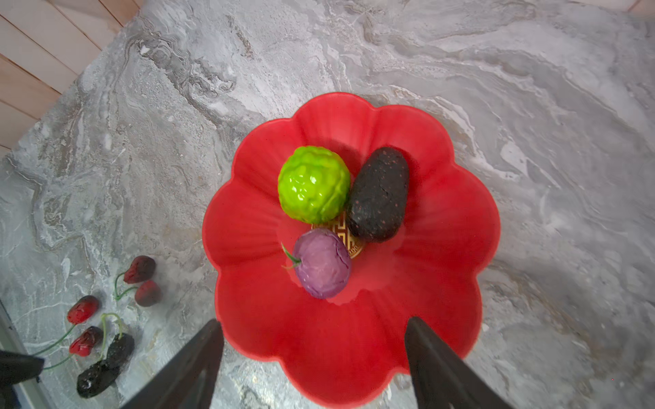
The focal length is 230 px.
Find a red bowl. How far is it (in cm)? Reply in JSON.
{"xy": [335, 344], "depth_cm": 19.7}
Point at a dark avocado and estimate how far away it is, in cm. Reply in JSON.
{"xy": [376, 206], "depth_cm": 19.3}
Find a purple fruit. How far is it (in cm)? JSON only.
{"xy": [321, 259], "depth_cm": 19.1}
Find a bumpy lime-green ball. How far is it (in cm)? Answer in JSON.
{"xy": [315, 175], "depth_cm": 19.5}
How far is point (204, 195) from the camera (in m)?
0.297
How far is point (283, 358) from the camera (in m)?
0.179
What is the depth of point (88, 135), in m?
0.378
